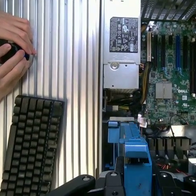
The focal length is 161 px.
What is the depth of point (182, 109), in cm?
43.0
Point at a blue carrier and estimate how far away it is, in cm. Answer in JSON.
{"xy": [134, 157], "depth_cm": 12.1}
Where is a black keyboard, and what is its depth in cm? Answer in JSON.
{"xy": [30, 147], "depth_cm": 40.1}
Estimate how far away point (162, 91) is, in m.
0.420
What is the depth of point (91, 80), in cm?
44.6
